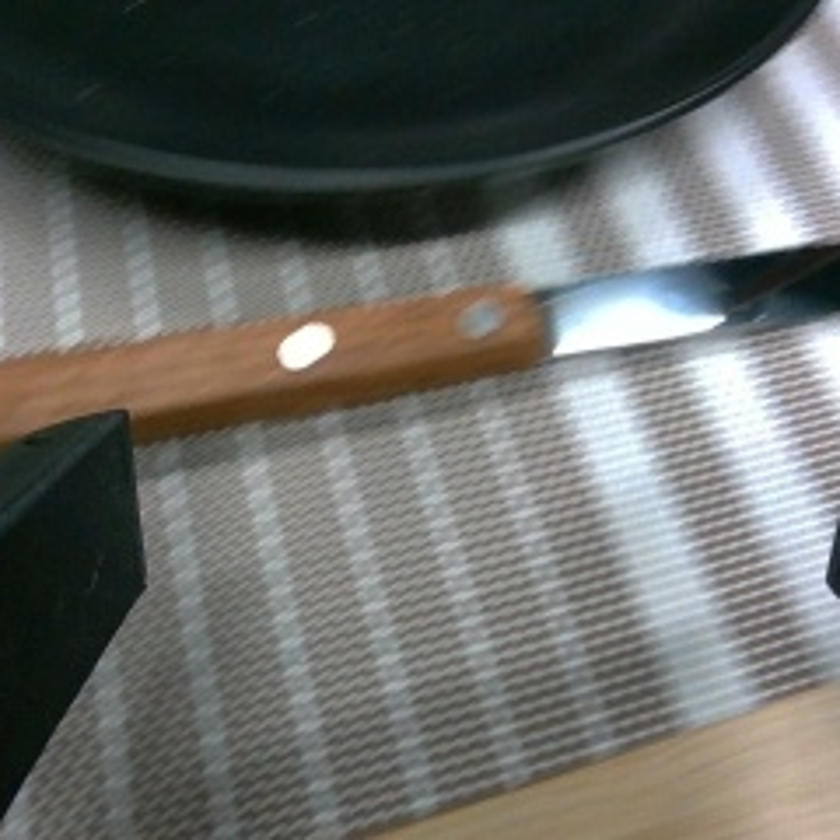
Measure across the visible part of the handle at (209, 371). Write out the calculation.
Actual span ≈ 1.5 cm
Opposite edges: (203, 329), (218, 426)
Span in pixels = sqrt((218 - 203)^2 + (426 - 329)^2) = 98 px
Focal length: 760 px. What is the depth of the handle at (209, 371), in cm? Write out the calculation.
Distance = focal length * actual span / span in pixels = 760 * 1.5 / 98 = 11.6 cm
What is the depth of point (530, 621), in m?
0.111
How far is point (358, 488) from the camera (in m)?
0.118
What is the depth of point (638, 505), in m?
0.119
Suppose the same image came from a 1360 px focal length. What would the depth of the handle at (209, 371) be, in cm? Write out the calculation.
Distance = focal length * actual span / span in pixels = 1360 * 1.5 / 98 = 20.8 cm
